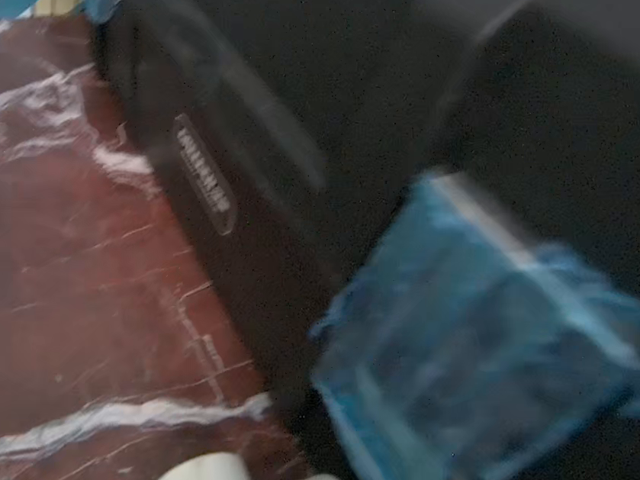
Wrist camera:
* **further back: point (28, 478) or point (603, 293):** Point (28, 478)
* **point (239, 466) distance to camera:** 6.7 in
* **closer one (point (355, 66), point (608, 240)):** Point (608, 240)
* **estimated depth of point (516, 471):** 4.4 in
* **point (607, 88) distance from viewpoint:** 3.7 in
